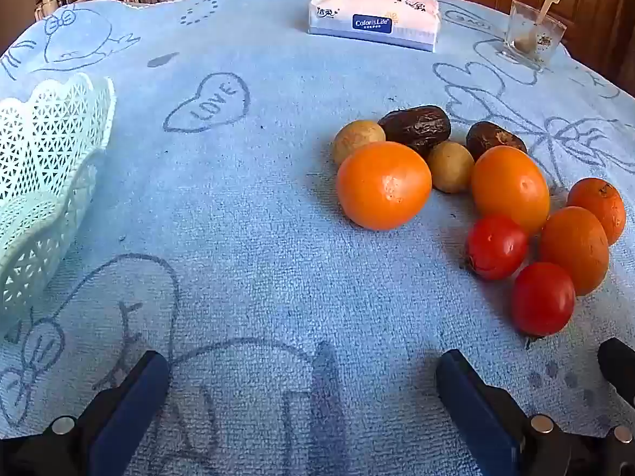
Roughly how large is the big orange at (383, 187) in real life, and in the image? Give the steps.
Real size ≈ 3.6 cm
Edge pixels: (351, 154), (413, 217)
Size in the image = √((413 - 351)² + (217 - 154)²) = 88 px
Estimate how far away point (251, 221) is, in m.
0.146
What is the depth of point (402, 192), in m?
0.122
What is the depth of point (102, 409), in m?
0.069
